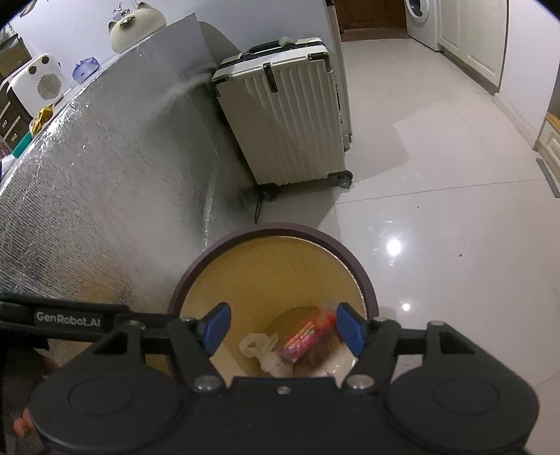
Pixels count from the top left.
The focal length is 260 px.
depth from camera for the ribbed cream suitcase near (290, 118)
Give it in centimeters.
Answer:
72.4 cm, roughly.
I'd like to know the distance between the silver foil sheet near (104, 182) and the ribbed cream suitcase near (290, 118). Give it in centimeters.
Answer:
About 59.3 cm.
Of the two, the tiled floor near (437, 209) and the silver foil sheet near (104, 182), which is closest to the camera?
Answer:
The silver foil sheet, by the look of it.
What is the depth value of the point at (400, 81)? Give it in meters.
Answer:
Maybe 1.300 m.
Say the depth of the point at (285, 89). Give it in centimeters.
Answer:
63.5 cm.
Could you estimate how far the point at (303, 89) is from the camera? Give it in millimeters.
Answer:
634 mm or so.
